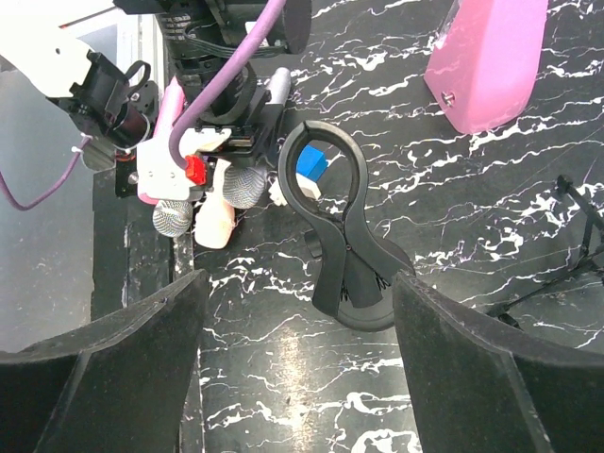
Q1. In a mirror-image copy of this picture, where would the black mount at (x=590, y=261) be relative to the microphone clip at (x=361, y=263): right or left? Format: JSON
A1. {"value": "left"}

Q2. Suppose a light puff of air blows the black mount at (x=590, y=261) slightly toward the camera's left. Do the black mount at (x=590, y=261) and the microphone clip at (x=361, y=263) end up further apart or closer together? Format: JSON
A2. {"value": "closer together"}

